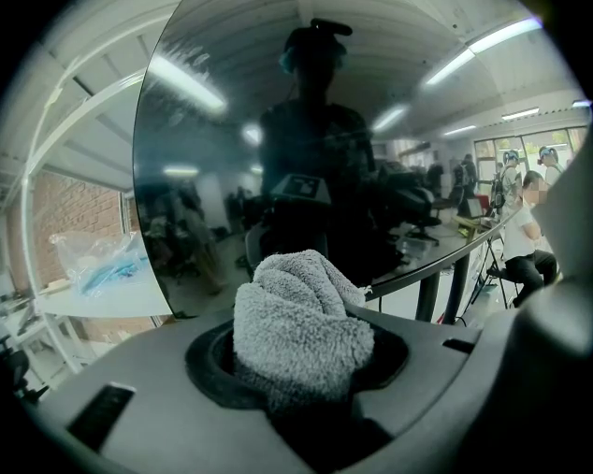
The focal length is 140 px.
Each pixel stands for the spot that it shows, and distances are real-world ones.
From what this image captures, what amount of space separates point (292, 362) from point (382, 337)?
4.6cm

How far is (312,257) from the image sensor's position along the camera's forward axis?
0.348 ft

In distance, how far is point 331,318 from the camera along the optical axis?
2.60 inches

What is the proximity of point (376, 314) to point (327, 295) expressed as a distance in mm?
34

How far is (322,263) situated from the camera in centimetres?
10.8

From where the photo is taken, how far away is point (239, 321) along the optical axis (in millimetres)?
65

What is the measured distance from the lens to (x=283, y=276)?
9.5 cm

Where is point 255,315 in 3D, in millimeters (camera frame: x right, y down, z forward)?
(-21, 40, 65)

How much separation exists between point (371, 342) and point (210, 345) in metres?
0.077

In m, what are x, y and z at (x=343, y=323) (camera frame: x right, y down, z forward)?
(0.024, 0.044, 0.063)

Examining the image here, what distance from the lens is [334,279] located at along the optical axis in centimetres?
10.9

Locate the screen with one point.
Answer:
(280, 158)

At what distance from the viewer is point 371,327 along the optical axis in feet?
0.214

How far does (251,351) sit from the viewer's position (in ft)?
0.177

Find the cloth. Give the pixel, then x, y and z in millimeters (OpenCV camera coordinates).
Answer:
(302, 326), at (3, 43, 61)
